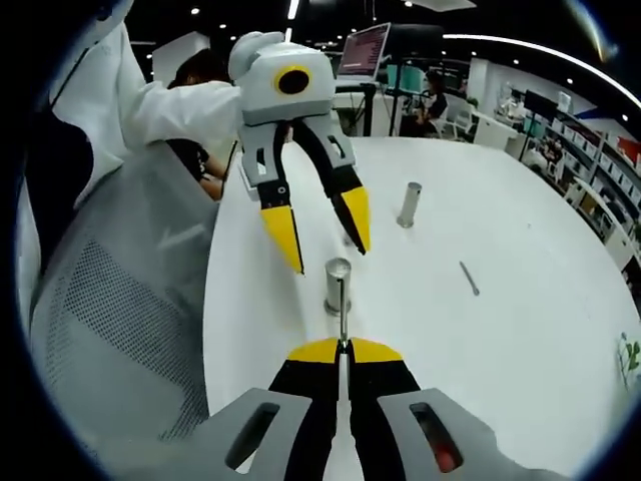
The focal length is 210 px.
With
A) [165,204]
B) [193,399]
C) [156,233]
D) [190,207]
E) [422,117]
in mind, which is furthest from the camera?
[422,117]

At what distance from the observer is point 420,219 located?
0.308 meters

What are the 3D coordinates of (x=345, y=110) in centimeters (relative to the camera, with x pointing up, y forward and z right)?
(147.9, 200.2, 12.3)

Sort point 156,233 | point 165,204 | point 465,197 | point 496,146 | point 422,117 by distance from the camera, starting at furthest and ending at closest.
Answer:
point 496,146
point 422,117
point 465,197
point 165,204
point 156,233

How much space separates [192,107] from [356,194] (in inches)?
10.03

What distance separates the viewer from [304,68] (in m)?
0.106

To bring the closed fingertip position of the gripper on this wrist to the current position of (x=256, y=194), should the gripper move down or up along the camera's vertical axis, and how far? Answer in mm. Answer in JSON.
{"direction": "up", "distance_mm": 99}

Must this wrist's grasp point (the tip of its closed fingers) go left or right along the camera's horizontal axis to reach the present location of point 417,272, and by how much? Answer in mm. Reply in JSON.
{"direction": "right", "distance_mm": 95}

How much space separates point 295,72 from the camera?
0.107 metres

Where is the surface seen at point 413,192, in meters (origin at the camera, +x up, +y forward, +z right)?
(0.068, 0.256, 0.103)

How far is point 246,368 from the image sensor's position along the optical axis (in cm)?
15.6

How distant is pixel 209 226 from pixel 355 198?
0.277 m

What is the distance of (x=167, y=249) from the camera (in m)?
0.226

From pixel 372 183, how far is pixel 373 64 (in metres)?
0.488

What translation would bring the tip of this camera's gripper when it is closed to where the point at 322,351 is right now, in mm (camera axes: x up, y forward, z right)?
(12, -35, -10)

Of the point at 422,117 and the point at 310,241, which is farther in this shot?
the point at 422,117

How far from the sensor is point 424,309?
0.665 feet

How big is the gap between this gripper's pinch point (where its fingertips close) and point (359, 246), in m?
0.072

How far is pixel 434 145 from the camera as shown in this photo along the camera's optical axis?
1.954 feet

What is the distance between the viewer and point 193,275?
0.261 metres

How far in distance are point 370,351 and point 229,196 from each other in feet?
1.187

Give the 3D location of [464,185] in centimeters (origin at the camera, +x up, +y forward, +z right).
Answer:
(13.5, 40.6, 29.7)

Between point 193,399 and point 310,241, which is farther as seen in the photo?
point 310,241

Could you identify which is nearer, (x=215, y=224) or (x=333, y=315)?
(x=333, y=315)

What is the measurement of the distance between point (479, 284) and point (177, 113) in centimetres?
46.4

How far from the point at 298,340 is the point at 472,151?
833 millimetres

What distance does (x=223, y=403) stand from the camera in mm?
128
